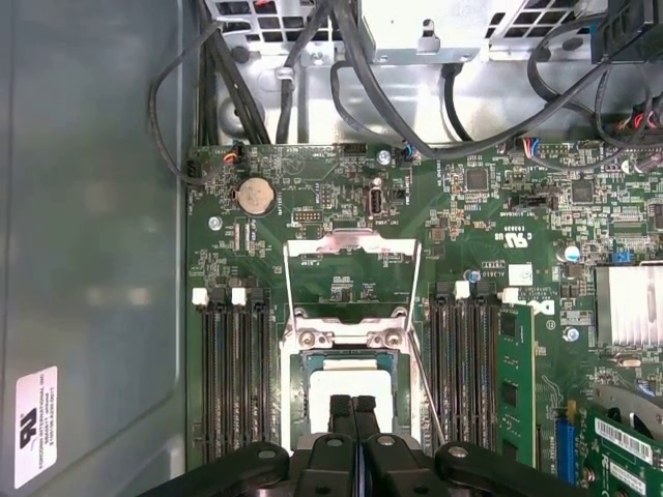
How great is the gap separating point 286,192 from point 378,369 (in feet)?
0.357

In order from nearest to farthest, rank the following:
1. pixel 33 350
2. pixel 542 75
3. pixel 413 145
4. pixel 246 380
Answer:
pixel 33 350 → pixel 413 145 → pixel 246 380 → pixel 542 75

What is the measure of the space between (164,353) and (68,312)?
7.9 centimetres

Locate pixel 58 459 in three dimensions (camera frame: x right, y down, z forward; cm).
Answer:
(-8.4, 6.4, 12.7)

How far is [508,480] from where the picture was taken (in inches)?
3.60

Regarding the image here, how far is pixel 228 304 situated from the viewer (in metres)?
0.220

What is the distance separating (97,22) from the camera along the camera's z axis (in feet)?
0.486

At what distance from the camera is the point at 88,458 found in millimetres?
143

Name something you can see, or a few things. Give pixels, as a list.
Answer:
- chip (347, 386)
- cover plate (352, 250)

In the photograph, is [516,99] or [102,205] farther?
[516,99]

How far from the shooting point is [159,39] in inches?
7.91

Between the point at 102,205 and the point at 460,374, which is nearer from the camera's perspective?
the point at 102,205

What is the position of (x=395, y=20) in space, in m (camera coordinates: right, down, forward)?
(0.024, -0.085, 0.150)

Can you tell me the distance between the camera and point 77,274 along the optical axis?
137 mm

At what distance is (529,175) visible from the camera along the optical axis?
0.746 ft

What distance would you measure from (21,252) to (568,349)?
0.812ft

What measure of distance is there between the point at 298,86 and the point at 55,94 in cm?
14.9

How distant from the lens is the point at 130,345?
0.172m
